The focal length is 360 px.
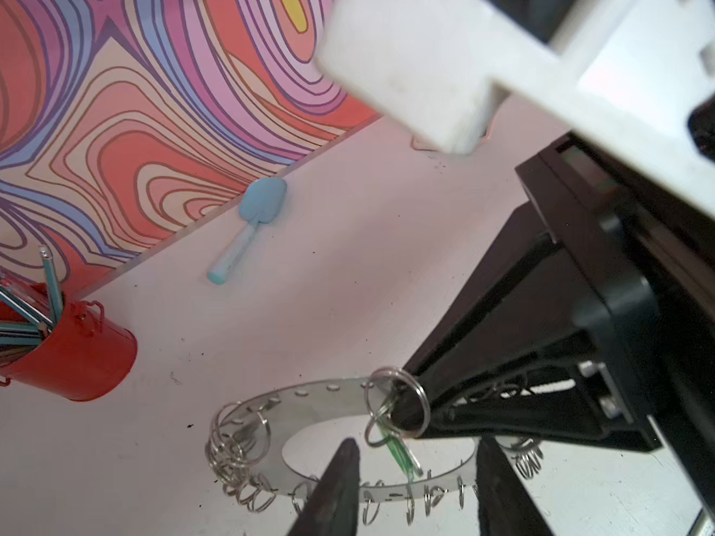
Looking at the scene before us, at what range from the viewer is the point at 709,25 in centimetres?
5.1

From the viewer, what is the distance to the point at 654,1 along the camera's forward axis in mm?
51

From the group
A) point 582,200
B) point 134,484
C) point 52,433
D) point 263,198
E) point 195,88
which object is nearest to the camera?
point 582,200

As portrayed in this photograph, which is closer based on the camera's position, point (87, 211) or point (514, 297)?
point (514, 297)

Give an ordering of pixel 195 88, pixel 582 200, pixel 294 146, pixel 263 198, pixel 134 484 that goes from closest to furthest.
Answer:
pixel 582 200 → pixel 134 484 → pixel 195 88 → pixel 263 198 → pixel 294 146

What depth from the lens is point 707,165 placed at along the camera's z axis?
0.05m

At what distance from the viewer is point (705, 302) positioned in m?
0.06

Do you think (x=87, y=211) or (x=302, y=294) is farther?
(x=87, y=211)

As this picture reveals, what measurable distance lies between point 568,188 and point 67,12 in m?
0.57

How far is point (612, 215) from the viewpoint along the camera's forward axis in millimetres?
81

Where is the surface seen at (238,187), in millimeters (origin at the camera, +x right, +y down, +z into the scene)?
(-205, -137, 692)

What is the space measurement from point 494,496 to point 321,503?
0.03 metres

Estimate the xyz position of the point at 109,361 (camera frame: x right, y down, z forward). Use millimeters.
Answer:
(-295, 105, 506)

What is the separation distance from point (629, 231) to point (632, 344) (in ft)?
0.09

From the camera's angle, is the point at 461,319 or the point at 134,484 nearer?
the point at 461,319

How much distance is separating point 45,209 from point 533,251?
25.69 inches

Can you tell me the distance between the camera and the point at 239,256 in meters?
0.60

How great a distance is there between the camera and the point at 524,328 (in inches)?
3.36

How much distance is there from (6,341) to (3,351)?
0.034 feet

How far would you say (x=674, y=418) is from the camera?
8.4 cm

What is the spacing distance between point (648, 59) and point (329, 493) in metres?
0.10

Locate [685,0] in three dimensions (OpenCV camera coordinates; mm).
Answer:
(54, -42, 50)

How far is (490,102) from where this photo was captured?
0.05m
